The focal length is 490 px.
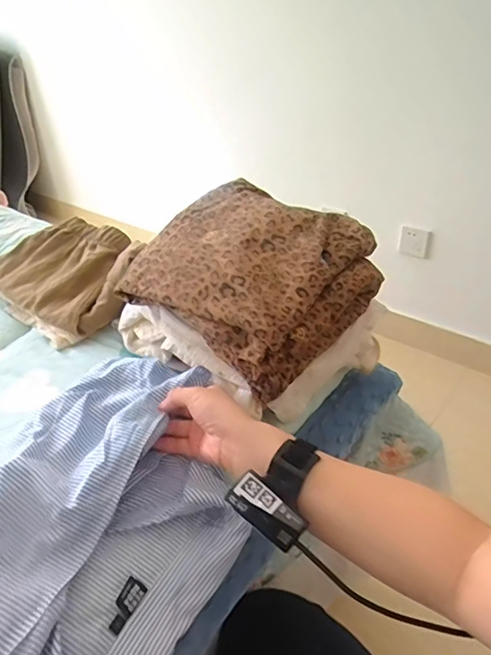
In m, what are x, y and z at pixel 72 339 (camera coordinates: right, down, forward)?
(-0.262, 0.018, 0.739)

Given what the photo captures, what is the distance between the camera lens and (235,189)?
0.731 metres

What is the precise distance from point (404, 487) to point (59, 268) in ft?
2.175

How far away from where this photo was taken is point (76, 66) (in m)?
1.919

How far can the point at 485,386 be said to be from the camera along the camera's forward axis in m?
1.467

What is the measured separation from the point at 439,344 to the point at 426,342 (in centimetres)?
3.8

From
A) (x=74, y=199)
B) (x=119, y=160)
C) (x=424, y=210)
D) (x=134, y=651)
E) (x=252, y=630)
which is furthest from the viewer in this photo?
(x=74, y=199)

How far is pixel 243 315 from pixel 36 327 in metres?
0.409

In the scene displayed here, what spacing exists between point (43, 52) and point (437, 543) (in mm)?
2208

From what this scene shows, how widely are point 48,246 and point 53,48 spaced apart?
1.467m

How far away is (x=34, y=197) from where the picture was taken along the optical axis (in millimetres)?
2331

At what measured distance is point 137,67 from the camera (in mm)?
1749

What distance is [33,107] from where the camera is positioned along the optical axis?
6.994 feet

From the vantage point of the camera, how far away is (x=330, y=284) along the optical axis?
0.606 meters

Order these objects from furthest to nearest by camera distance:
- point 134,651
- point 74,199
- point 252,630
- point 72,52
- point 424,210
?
point 74,199, point 72,52, point 424,210, point 252,630, point 134,651

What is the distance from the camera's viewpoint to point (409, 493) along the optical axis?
0.420 meters

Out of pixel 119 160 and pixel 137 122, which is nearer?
pixel 137 122

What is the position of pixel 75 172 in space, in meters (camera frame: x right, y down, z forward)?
(-0.782, -0.714, 2.243)

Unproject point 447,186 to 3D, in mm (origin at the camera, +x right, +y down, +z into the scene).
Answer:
(494, -344, 1196)

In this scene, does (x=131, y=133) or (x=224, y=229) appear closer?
(x=224, y=229)

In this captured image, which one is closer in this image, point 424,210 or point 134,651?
point 134,651

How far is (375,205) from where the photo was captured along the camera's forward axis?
4.745 feet

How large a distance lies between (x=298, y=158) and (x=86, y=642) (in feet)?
4.745
